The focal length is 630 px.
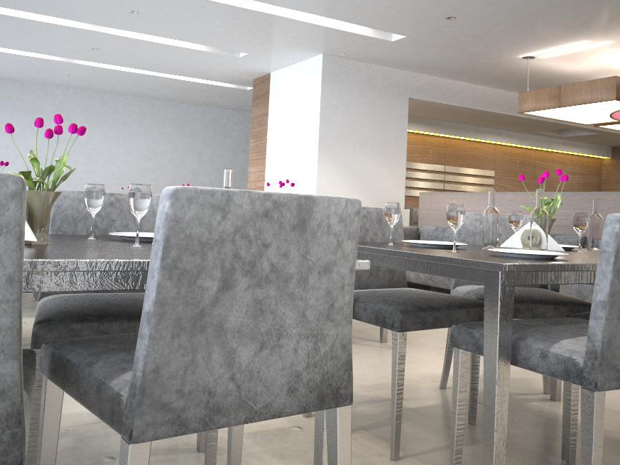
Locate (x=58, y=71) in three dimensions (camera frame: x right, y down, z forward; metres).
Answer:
(-3.49, -2.23, 8.57)

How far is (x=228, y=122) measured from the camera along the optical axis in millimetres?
11200

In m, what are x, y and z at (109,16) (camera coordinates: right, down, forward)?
(-1.92, -2.06, 5.87)

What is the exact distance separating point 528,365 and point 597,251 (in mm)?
1027

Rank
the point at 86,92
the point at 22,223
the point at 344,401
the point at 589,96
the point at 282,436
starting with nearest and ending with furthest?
the point at 22,223, the point at 344,401, the point at 282,436, the point at 589,96, the point at 86,92

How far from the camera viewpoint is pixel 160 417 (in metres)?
0.96

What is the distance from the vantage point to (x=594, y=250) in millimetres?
2378

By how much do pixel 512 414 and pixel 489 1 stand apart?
363 centimetres

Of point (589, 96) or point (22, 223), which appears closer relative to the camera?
point (22, 223)

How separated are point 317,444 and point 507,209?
496 centimetres

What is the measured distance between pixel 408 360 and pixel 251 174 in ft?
18.0

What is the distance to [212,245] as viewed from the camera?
0.98m

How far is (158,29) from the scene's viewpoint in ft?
20.4

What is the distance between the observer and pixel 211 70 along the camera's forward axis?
8035mm

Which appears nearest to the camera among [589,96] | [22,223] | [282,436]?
[22,223]

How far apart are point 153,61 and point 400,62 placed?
306 centimetres

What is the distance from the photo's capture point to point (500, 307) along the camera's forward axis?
1.49 metres

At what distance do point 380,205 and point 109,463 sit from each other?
581cm

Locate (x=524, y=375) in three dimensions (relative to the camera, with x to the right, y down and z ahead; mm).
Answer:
(1022, 680, 3060)

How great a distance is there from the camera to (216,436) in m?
1.70

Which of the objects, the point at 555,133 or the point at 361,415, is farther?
the point at 555,133

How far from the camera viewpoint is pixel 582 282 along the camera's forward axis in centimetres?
166

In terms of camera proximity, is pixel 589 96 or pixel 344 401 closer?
pixel 344 401
